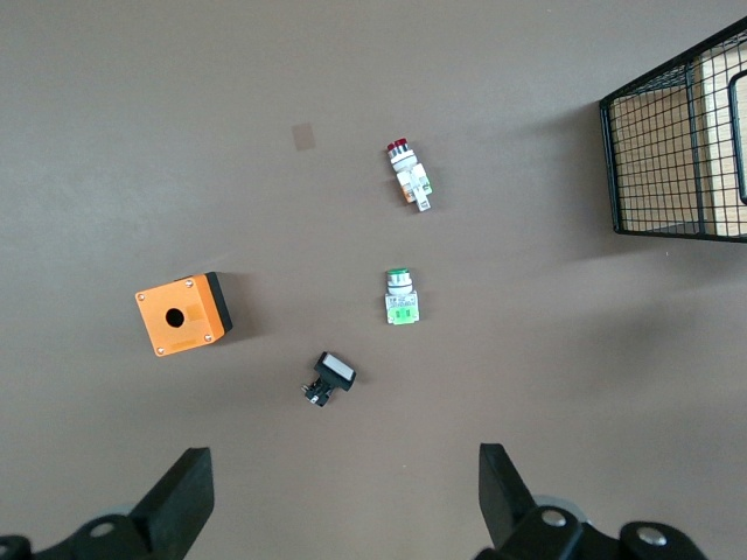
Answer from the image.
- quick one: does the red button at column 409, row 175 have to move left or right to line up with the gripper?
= left
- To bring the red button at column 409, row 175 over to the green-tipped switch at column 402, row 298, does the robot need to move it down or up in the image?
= down
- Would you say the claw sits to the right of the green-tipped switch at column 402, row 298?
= no
